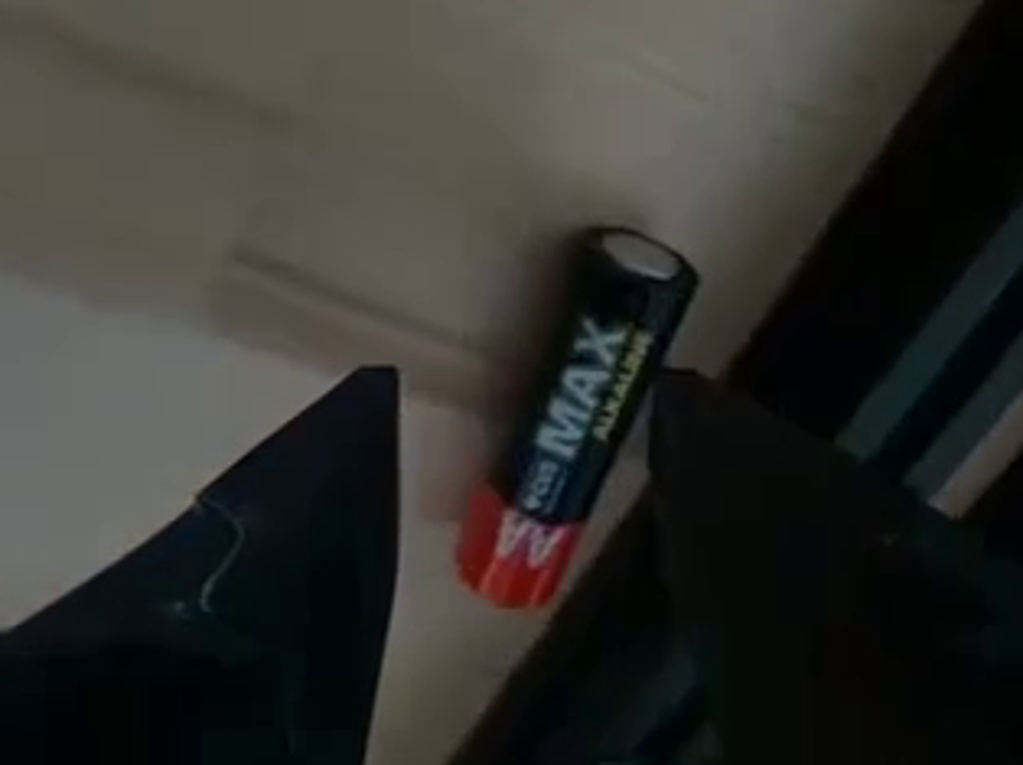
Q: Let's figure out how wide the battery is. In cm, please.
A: 1.2 cm
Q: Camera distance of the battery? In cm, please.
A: 12.1 cm
